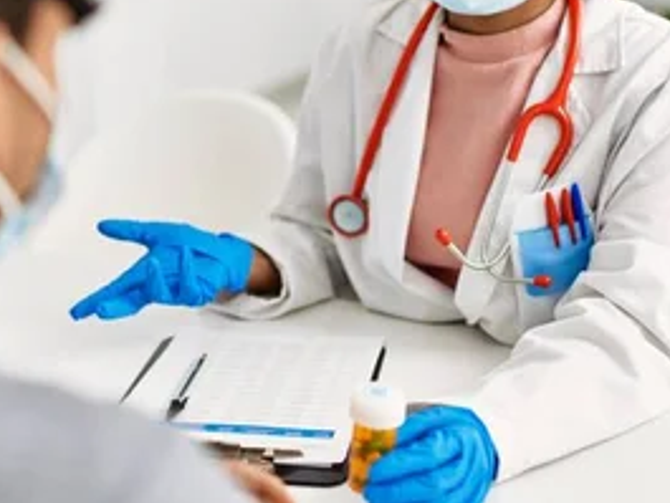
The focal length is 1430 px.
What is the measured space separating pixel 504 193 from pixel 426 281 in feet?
0.44

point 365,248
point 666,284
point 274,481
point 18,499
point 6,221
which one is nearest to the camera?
point 18,499

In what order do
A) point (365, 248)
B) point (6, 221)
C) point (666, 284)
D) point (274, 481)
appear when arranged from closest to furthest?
point (6, 221), point (274, 481), point (666, 284), point (365, 248)

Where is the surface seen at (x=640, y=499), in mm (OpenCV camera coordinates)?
(249, 202, 1191)

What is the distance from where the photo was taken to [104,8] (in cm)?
78

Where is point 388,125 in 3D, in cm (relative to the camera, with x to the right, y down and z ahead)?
(6, -14, 163)

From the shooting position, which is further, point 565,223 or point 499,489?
point 565,223

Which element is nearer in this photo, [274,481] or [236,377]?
[274,481]

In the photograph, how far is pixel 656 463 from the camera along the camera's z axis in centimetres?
125

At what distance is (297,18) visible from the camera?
5098 mm

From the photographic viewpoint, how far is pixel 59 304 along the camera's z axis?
163 cm

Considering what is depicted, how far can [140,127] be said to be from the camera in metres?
2.09

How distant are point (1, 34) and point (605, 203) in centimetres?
91

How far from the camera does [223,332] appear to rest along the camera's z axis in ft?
5.08

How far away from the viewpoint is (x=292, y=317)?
1.62 meters

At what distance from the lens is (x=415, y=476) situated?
113cm

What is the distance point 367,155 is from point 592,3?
12.0 inches

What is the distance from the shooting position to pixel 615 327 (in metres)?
1.35

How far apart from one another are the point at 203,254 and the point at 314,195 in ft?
0.73

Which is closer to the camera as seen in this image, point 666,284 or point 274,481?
point 274,481

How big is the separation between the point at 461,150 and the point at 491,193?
2.9 inches

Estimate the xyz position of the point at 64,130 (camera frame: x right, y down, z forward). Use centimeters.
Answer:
(-16, -7, 86)

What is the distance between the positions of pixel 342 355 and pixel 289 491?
287mm
